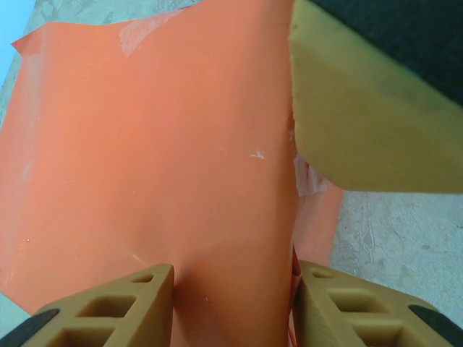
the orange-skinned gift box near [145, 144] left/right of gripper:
left
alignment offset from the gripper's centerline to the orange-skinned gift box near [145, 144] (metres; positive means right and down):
[-0.033, -0.033]
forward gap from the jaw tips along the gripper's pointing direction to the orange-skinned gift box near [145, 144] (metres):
0.034
